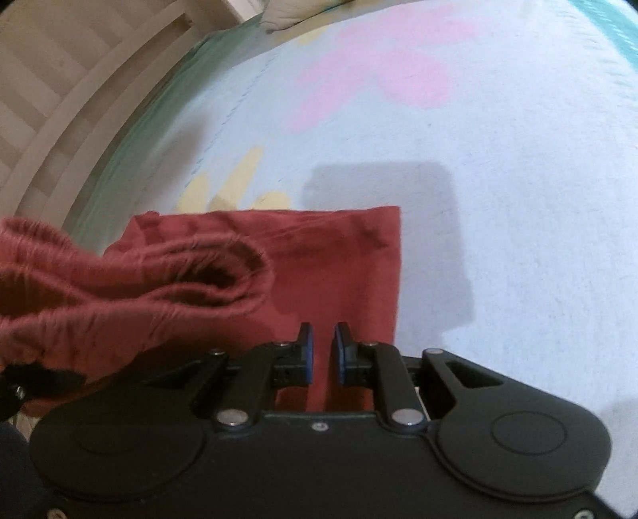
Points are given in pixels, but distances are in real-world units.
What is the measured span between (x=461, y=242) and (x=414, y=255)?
27mm

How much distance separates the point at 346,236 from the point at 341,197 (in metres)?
0.05

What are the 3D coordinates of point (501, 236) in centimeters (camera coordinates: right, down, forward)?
(9.2, -1.4, 13.6)

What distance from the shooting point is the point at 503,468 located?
1.49 inches

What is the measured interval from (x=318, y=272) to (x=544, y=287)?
0.12 m

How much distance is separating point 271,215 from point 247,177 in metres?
0.11

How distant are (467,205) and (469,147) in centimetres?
4.6

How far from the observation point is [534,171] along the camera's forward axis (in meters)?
0.14

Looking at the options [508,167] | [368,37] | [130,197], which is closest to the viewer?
[508,167]

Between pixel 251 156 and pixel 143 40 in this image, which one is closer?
pixel 251 156

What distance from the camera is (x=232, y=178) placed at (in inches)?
11.08

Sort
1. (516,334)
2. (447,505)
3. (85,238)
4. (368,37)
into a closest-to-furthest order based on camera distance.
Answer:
(447,505), (516,334), (368,37), (85,238)

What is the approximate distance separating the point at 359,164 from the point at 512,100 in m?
0.13

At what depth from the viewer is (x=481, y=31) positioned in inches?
8.31

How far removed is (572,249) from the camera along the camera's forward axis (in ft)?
0.37

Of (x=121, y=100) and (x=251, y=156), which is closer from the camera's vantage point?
(x=251, y=156)

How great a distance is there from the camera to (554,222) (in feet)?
0.40

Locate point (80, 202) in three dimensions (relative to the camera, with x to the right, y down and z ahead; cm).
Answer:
(-63.6, -16.3, 58.2)

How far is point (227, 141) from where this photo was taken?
12.93 inches

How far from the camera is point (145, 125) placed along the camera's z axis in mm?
667

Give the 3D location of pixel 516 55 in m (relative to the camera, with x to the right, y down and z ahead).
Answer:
(0.174, -0.187, 0.177)

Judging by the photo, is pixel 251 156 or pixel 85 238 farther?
pixel 85 238

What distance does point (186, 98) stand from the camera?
0.57 m
